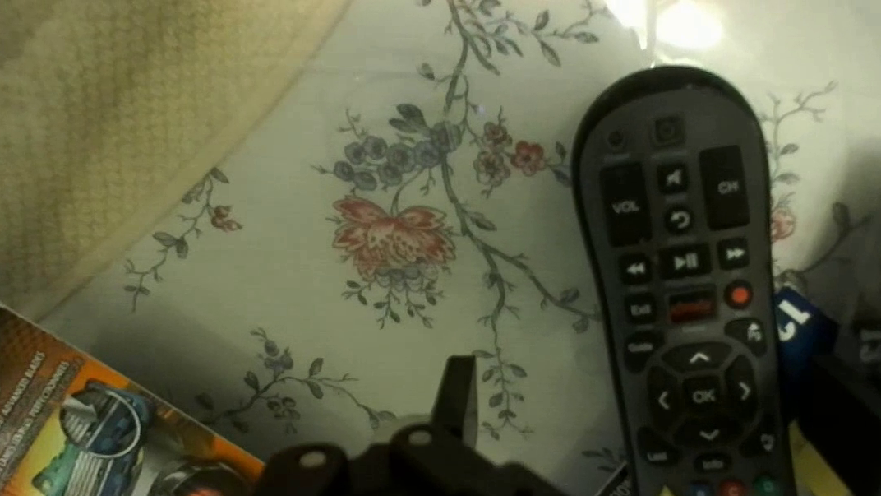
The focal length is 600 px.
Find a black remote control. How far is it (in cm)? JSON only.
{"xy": [667, 161], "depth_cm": 14.9}
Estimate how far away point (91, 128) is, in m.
0.172
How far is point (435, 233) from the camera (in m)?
0.193
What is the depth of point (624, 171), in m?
0.152
